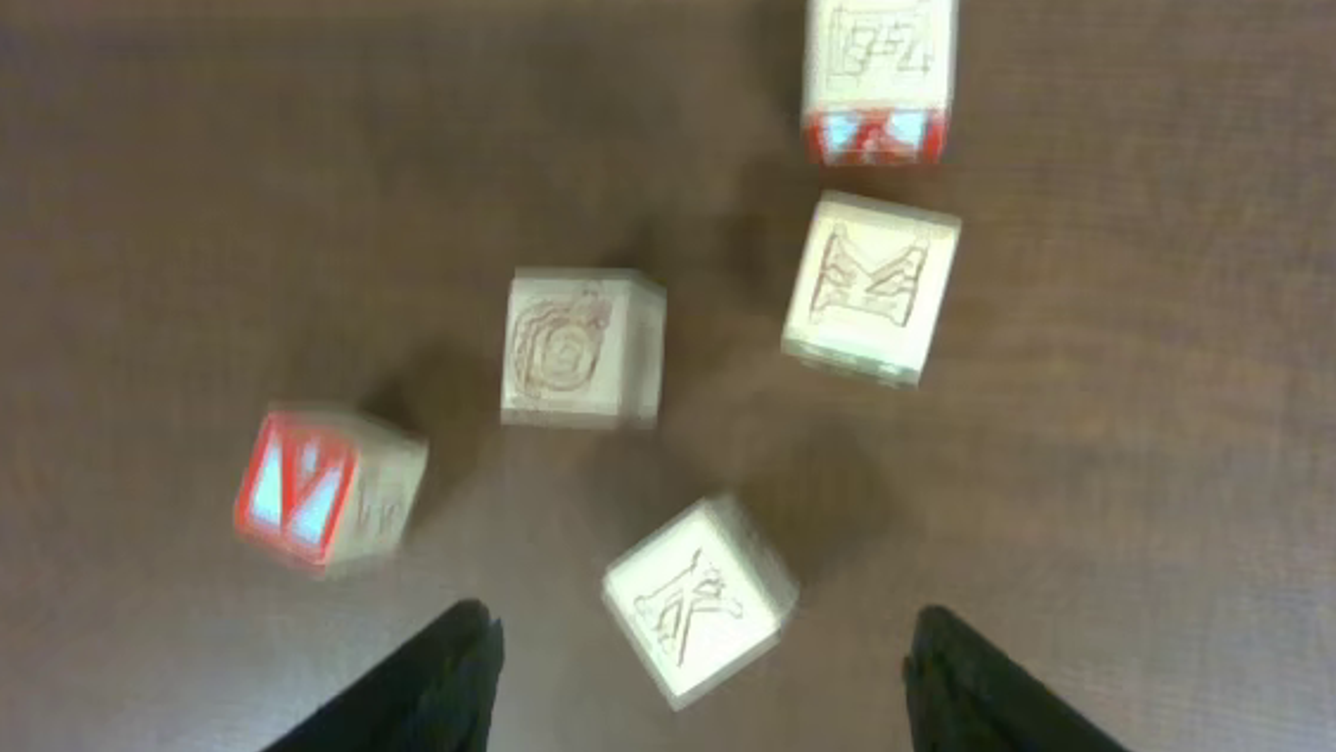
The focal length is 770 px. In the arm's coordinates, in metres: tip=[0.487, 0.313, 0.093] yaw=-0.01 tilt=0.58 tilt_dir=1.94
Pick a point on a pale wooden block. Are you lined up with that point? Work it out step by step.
Pale wooden block: at (701, 589)
Where the gripper would land: (794, 544)
Gap right in the image: about -0.016 m
Gap up in the image: about -0.006 m
Image right, in the arm's axes = (cos(yaw), sin(yaw)) = (cos(-0.01), sin(-0.01)) = (1.000, -0.010)
Image up, in the arm's axes = (-sin(yaw), cos(yaw)) = (0.010, 1.000)
Move = gap right * image right + gap up * image up = -0.016 * (1.000, -0.010) + (-0.006) * (0.010, 1.000) = (-0.016, -0.006) m
Target = tip + move = (0.487, 0.313) + (-0.016, -0.006) = (0.471, 0.307) m
Length of the move = sqrt((-0.016)^2 + (-0.006)^2) = 0.017 m
Lined up (within 0.02 m)? 0.017 < 0.02, so yes
